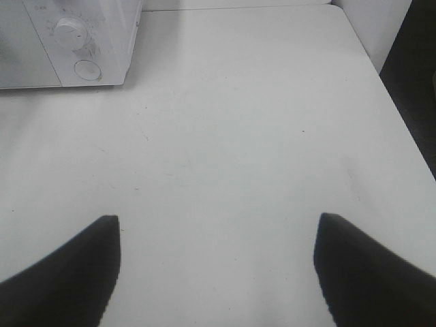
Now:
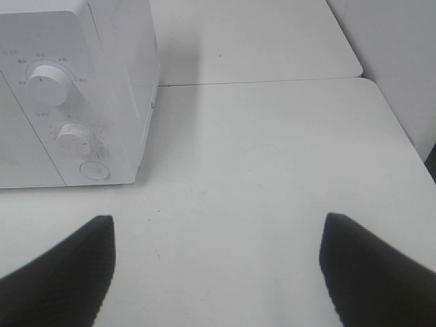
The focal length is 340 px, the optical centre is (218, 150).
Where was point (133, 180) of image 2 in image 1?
[122, 82]
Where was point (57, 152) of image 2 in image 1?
[54, 49]
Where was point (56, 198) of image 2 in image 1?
[53, 99]
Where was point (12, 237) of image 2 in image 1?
[17, 128]
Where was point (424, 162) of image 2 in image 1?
[379, 74]
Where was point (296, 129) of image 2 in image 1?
[269, 45]
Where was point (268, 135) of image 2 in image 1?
[243, 50]
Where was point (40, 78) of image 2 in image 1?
out of view
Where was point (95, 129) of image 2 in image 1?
[87, 24]
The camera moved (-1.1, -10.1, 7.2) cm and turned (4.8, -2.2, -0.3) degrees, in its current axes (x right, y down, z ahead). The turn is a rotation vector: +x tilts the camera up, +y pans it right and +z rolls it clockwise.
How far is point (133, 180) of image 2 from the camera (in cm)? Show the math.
Same point in image 1: (122, 82)
Lens distortion: small
With the camera's turn undone = (122, 82) rotated by (-4.8, 2.2, 0.3) degrees = (137, 111)
Parallax in y = 111 - 180 = -69 px
Pixels from centre = 111 - 150 = -39 px
Depth = (focal length · move down - pixels from centre · move ahead) / parallax = (340 · (-10.1) - (-39) · 7.2) / (-69) = (-3434 - (-280.8)) / (-69) = -3153.2 / (-69) = 45.7 cm
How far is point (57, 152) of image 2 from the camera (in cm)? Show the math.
Same point in image 1: (54, 49)
Lens distortion: small
With the camera's turn undone = (54, 49) rotated by (-4.8, 2.2, 0.3) degrees = (73, 80)
Parallax in y = 80 - 152 = -72 px
Pixels from centre = 80 - 150 = -70 px
Depth = (focal length · move down - pixels from centre · move ahead) / parallax = (340 · (-10.1) - (-70) · 7.2) / (-72) = (-3434 - (-504)) / (-72) = -2930 / (-72) = 40.7 cm
